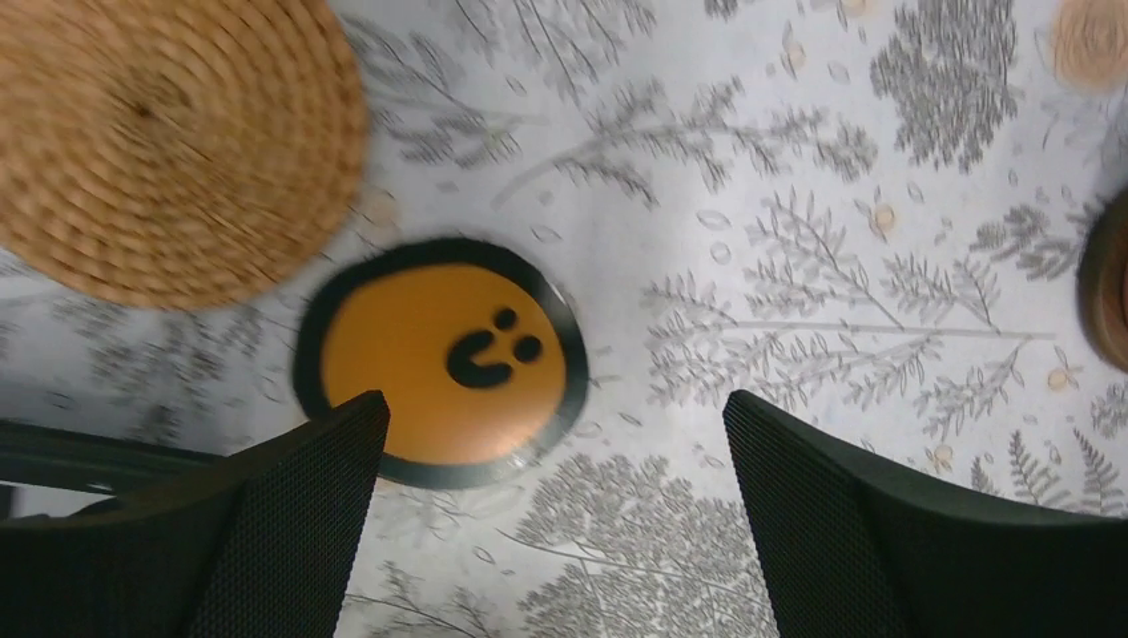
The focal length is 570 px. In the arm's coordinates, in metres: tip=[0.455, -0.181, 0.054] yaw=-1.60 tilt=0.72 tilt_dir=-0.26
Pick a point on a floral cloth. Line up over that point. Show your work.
Floral cloth: at (801, 180)
Where the gripper would land: (536, 362)
Offset right in the image: about 0.090 m
Offset up in the image: about 0.060 m
Image right, in the arm's axes = (cos(yaw), sin(yaw)) = (cos(-1.60), sin(-1.60)) = (-0.029, -1.000)
Image up, in the arm's axes = (-sin(yaw), cos(yaw)) = (1.000, -0.029)
Move = offset right * image right + offset up * image up = 0.090 * (-0.029, -1.000) + 0.060 * (1.000, -0.029) = (0.057, -0.092) m
Goal = tip + move = (0.455, -0.181) + (0.057, -0.092) = (0.512, -0.273) m
Length of the move = sqrt(0.057^2 + (-0.092)^2) = 0.108 m
Lined up to begin with (within 0.02 m)? 0.108 >= 0.02, so no
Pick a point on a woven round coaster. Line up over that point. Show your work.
Woven round coaster: at (185, 112)
Where the gripper would land: (536, 362)
Offset right in the image: about -0.094 m
Offset up in the image: about 0.073 m
Image right, in the arm's axes = (cos(yaw), sin(yaw)) = (cos(-1.60), sin(-1.60)) = (-0.029, -1.000)
Image up, in the arm's axes = (-sin(yaw), cos(yaw)) = (1.000, -0.029)
Move = offset right * image right + offset up * image up = -0.094 * (-0.029, -1.000) + 0.073 * (1.000, -0.029) = (0.076, 0.092) m
Goal = tip + move = (0.455, -0.181) + (0.076, 0.092) = (0.531, -0.089) m
Length of the move = sqrt(0.076^2 + 0.092^2) = 0.119 m
Lined up to begin with (within 0.02 m)? 0.119 >= 0.02, so no
